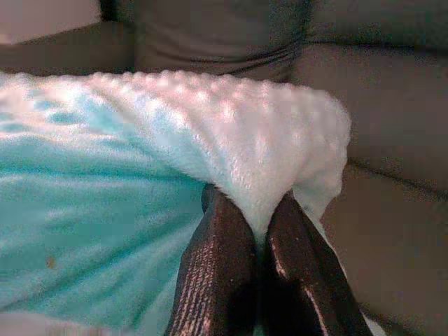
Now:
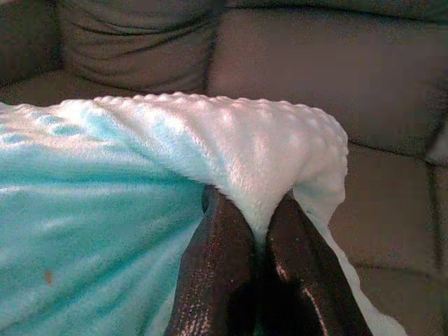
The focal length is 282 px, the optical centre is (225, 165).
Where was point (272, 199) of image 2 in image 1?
moved
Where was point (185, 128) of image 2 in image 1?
moved
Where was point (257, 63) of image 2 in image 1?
[339, 99]
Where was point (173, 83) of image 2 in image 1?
hidden
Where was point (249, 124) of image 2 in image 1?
moved
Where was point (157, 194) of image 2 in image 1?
moved
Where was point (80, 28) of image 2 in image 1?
[156, 51]
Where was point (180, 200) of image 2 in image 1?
moved
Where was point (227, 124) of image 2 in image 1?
moved
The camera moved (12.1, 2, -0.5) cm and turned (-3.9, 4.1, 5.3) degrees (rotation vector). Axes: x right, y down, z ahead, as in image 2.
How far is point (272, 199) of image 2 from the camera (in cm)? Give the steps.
Same point in image 1: it moved, so can't triangulate
Estimated depth ≈ 7.4 cm
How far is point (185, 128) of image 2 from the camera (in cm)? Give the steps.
Same point in image 1: it moved, so can't triangulate
Estimated depth ≈ 9.5 cm
